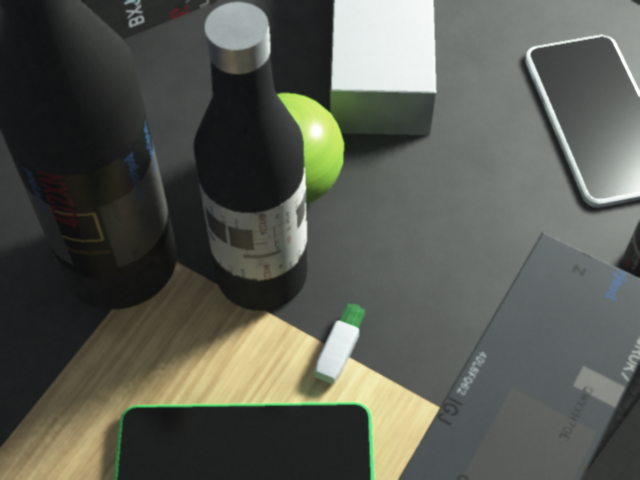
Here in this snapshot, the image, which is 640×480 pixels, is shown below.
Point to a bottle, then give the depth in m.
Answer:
(250,167), 0.562 m

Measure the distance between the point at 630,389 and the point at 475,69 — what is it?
0.873 ft

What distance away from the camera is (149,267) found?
0.665 meters

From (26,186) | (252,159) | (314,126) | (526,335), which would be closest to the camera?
(526,335)

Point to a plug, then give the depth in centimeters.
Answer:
(339, 345), 66.2 centimeters

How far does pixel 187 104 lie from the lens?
2.555ft

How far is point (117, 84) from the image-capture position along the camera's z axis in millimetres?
537

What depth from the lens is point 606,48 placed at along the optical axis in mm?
794

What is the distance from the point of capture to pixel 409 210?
0.731m

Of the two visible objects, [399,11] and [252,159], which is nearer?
[252,159]

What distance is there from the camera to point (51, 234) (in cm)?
62.7

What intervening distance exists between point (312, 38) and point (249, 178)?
275 millimetres

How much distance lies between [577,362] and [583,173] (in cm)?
32.6

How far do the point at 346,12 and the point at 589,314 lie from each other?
38.0cm

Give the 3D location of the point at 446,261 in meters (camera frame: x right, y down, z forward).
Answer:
(0.083, 0.014, 0.710)

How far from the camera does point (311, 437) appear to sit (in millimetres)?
635

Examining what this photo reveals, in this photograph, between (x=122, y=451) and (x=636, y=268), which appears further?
(x=636, y=268)

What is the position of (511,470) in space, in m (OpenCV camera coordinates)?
(0.073, 0.088, 0.410)

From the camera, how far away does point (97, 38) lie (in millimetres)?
523
